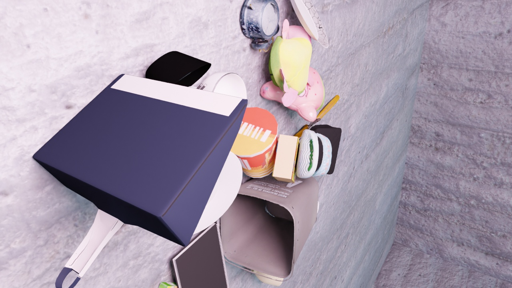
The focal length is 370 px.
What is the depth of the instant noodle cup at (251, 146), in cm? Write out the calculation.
Opposite edges: (262, 108), (248, 176)
Physical size ~ 15.4 cm
Size in the image = sqrt((262 - 248)**2 + (176 - 108)**2) = 69 px
Distance = focal length * physical size / size in the image = 370 * 15.4 / 69 = 82.6 cm
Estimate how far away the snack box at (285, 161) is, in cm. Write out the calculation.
Opposite edges: (289, 135), (282, 181)
Physical size ~ 10.2 cm
Size in the image = sqrt((289 - 282)**2 + (181 - 135)**2) = 47 px
Distance = focal length * physical size / size in the image = 370 * 10.2 / 47 = 80.3 cm
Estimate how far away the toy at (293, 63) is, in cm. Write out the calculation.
Opposite edges: (297, 26), (285, 106)
Physical size ~ 18.8 cm
Size in the image = sqrt((297 - 285)**2 + (106 - 26)**2) = 81 px
Distance = focal length * physical size / size in the image = 370 * 18.8 / 81 = 85.9 cm
